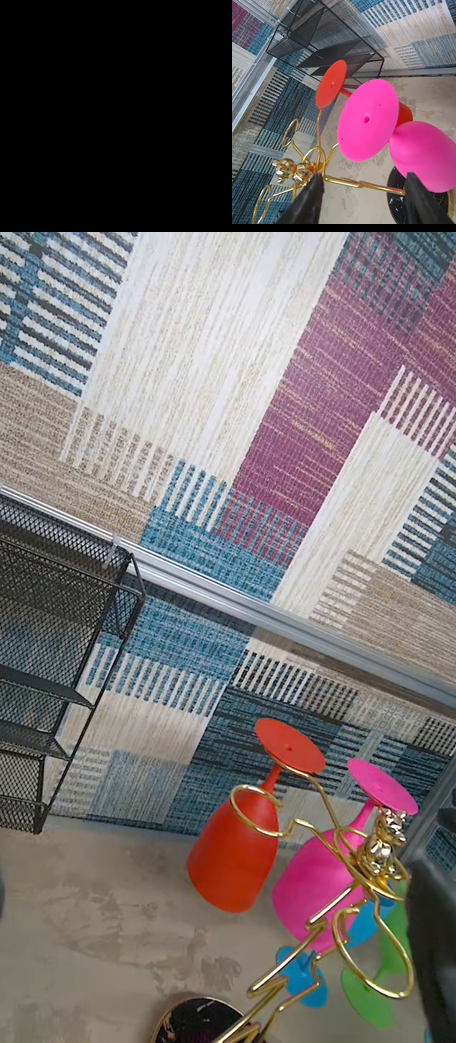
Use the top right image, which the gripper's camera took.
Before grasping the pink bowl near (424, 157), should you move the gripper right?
Yes.
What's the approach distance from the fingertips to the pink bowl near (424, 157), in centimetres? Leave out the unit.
6.4
